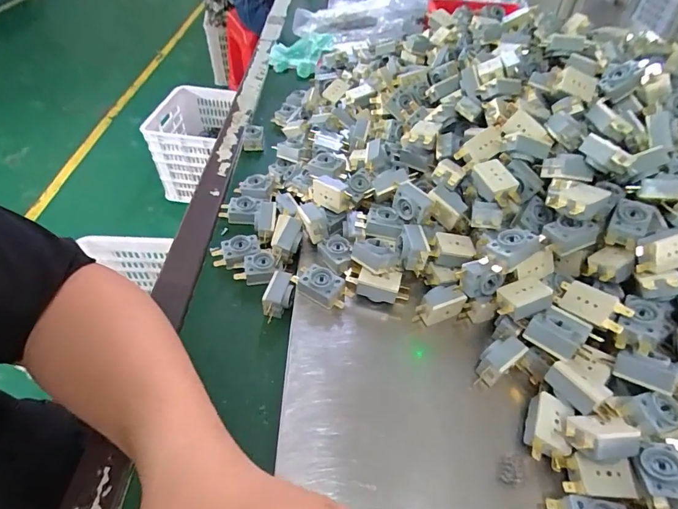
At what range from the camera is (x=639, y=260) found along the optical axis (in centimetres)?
30.4

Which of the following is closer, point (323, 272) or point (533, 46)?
point (323, 272)

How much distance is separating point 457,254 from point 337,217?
0.13 metres

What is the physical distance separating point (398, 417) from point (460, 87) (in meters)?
0.38

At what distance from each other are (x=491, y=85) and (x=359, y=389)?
35.3 cm

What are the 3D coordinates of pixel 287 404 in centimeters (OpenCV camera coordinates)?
(-3.8, 11.2, 29.8)

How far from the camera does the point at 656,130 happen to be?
1.194 ft

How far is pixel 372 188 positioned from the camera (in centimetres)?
40.8

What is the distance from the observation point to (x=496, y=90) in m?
0.43

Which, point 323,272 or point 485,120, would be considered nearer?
point 323,272

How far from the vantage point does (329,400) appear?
302mm

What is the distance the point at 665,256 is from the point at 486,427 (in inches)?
7.60

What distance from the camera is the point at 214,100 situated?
1.73 metres

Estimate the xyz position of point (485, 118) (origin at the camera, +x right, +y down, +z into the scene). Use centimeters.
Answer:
(16.2, -14.9, 43.2)

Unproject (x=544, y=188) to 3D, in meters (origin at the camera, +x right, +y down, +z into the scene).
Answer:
(0.195, -0.063, 0.369)

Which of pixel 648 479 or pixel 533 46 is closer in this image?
pixel 648 479

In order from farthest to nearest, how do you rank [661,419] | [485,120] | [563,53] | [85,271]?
1. [563,53]
2. [485,120]
3. [85,271]
4. [661,419]

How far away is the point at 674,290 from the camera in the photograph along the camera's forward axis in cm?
29.0

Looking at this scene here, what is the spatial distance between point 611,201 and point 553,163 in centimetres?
5.8

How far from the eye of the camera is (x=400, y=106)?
49.2cm

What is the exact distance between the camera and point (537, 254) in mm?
335

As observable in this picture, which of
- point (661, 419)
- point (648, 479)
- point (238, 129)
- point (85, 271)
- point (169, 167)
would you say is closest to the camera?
point (648, 479)

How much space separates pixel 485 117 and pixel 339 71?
0.31 meters
